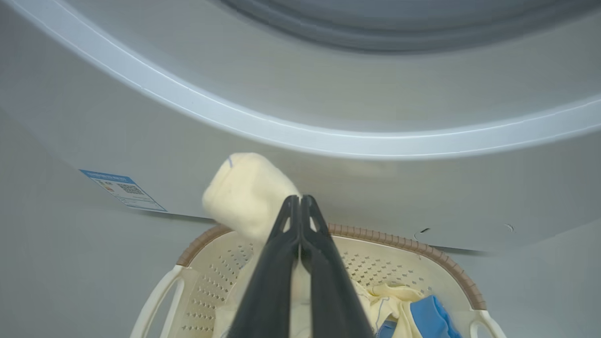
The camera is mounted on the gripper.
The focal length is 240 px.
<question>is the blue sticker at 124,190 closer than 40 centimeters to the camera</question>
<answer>yes</answer>
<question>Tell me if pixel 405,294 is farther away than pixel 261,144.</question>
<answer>yes</answer>
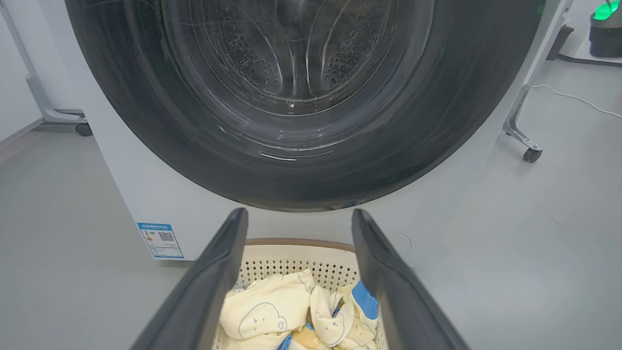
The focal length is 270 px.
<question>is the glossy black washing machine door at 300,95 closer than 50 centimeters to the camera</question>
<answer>yes</answer>
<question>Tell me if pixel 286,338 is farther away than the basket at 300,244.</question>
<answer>no</answer>
